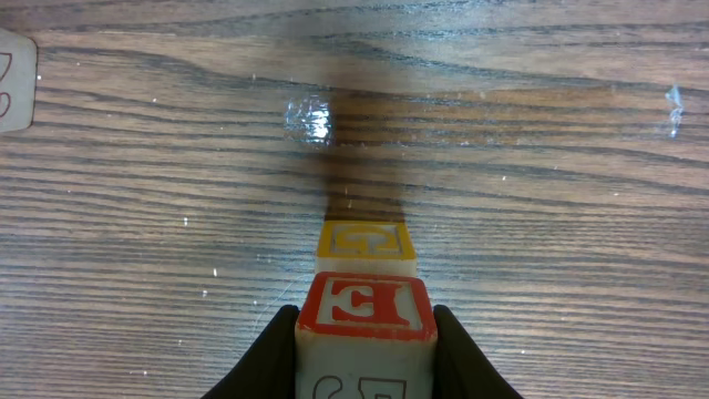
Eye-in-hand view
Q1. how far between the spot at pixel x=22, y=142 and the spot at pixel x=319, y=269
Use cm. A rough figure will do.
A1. ~11 centimetres

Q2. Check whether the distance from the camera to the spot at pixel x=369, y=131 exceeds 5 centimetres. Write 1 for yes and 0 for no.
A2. 1

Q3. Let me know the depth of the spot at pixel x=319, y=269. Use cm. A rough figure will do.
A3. Roughly 11 centimetres from the viewpoint.

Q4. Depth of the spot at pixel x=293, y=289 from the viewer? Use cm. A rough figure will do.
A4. I'd estimate 14 centimetres.

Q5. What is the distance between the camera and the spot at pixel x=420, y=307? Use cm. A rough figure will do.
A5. Looks like 9 centimetres.

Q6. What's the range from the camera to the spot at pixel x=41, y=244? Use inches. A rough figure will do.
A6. Depth: 5 inches.

